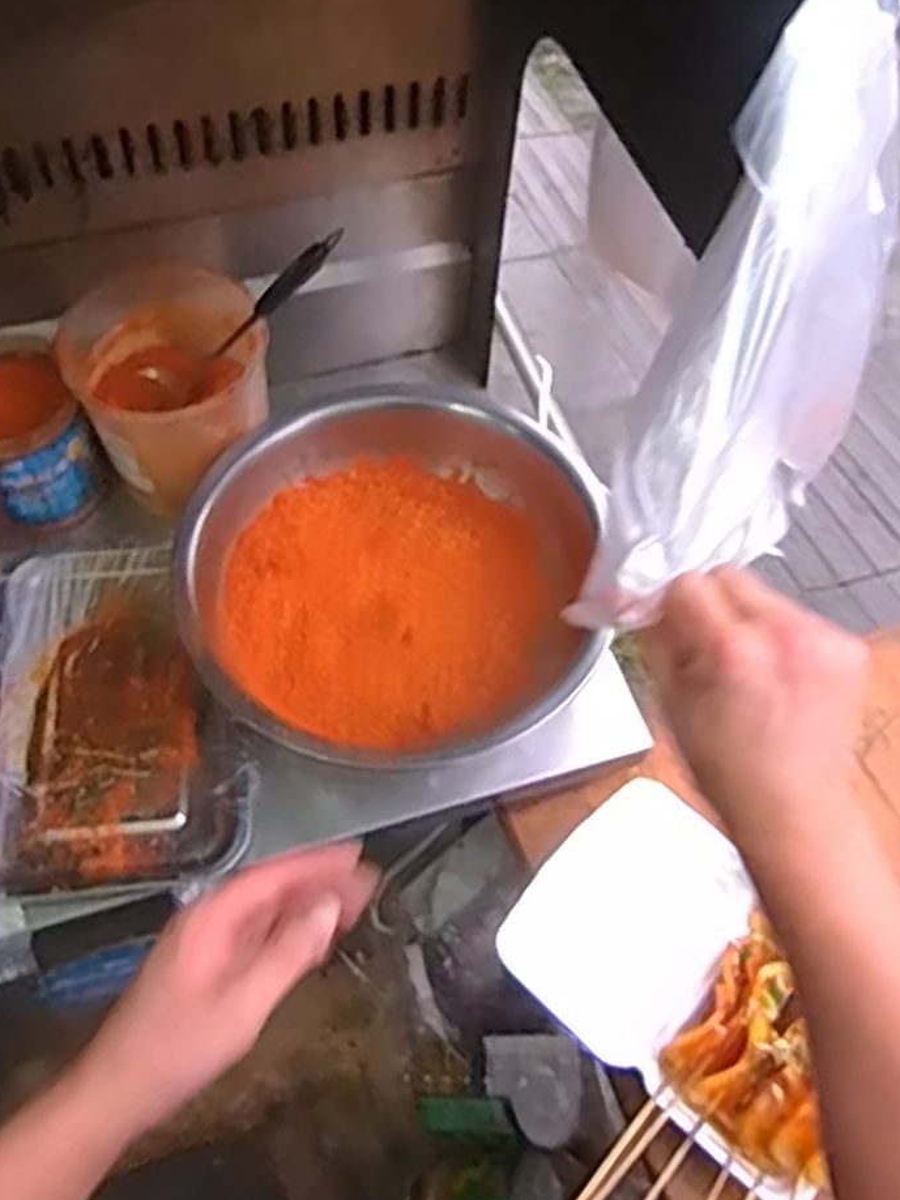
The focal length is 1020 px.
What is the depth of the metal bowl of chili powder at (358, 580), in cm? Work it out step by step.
Edges: (173, 564), (591, 562)
Physical size ≈ 34.8 cm
Apparent size = √((591 − 173)² + (564 − 562)²) = 418 px
Depth = focal length × physical size ÷ apparent size = 1020 × 34.8 ÷ 418 = 84.9 cm
